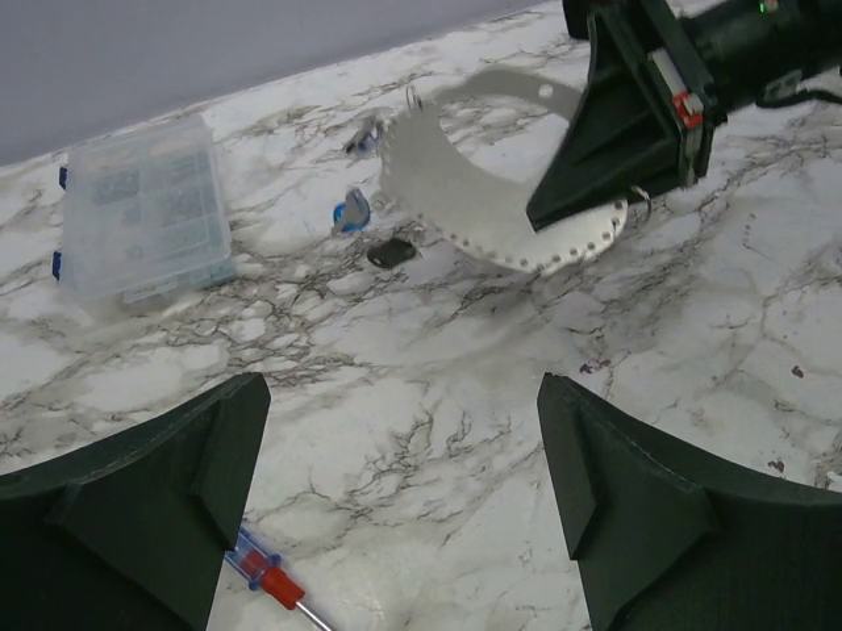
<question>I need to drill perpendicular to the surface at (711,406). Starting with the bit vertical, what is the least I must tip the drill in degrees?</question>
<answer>0°.</answer>
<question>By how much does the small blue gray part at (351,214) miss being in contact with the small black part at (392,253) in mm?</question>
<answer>28 millimeters.</answer>
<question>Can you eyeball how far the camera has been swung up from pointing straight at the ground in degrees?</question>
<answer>35°.</answer>
